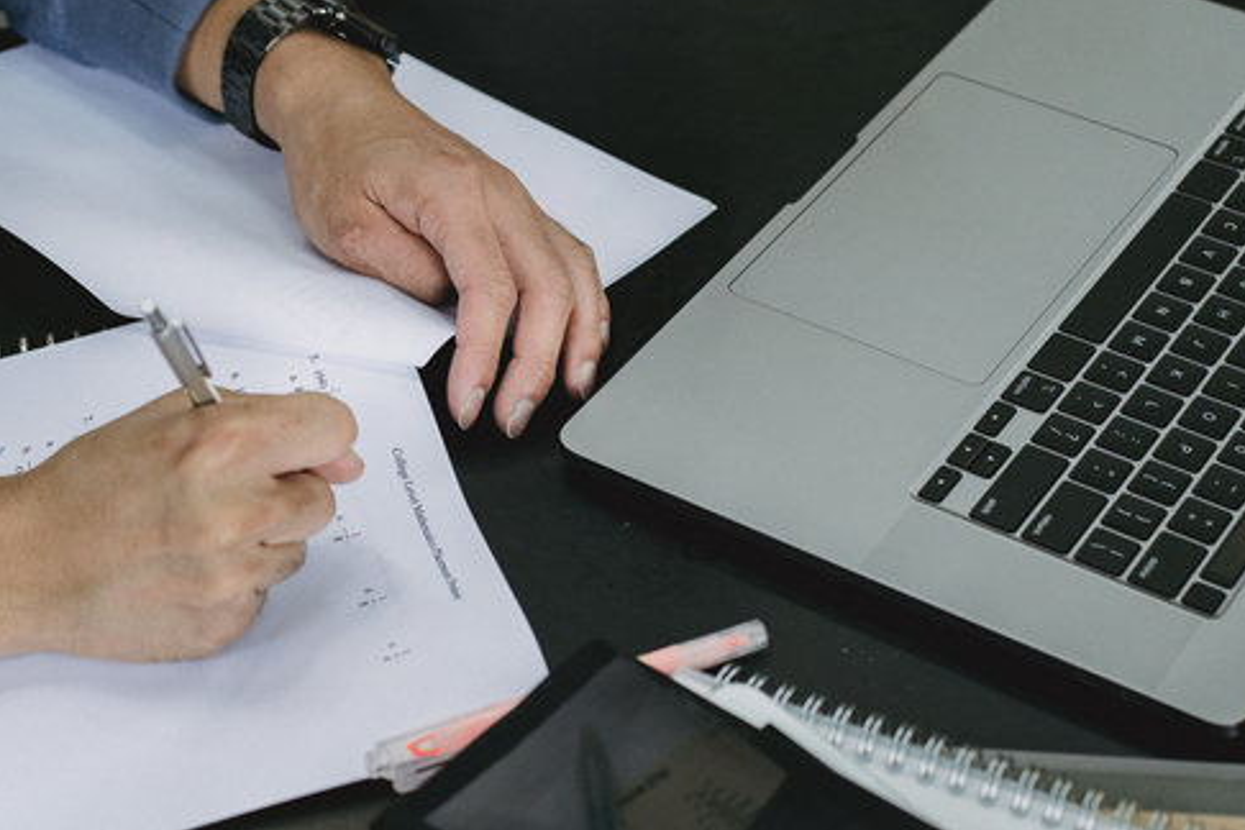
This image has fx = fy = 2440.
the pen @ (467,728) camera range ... 73 cm.
